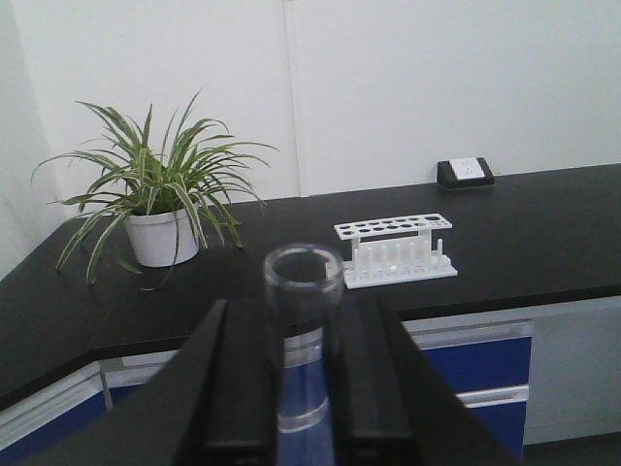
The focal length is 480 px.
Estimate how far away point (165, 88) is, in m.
1.390
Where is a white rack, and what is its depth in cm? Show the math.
Location: (402, 259)
Opposite edges: (391, 218), (399, 281)
Size in the image = √((399 − 391)² + (281 − 218)²) = 64 px
Real size ≈ 12.8 cm
Depth = focal length × real size ÷ size in the image = 480 × 12.8 ÷ 64 = 96.0 cm
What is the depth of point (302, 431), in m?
0.105
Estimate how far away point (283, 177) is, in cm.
150.6
